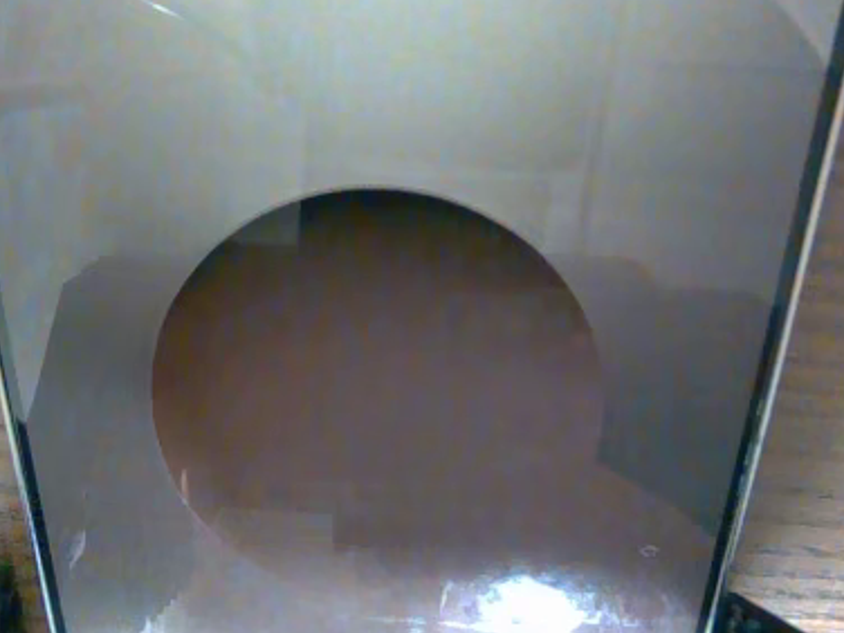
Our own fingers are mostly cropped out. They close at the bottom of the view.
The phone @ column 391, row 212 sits 55 mm from the gripper's fingertips.
